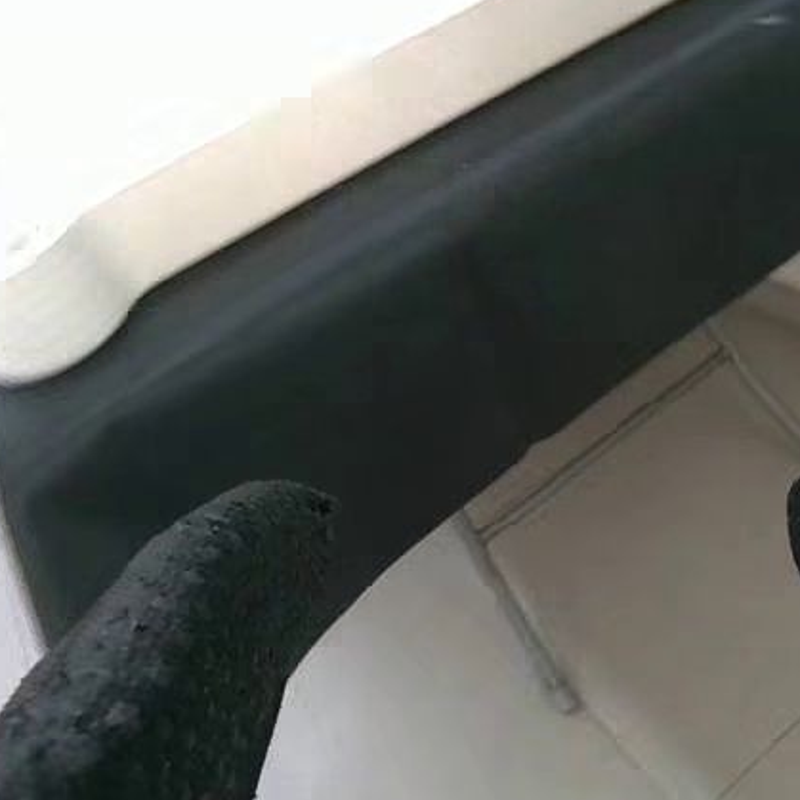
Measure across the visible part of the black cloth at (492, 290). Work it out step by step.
Actual size: about 12.2 cm
Edges: (415, 143), (563, 424)
Size in pixels = sqrt((563 - 415)^2 + (424 - 143)^2) = 318 px
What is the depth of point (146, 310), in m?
0.27
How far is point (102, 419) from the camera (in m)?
0.23
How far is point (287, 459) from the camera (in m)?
0.26
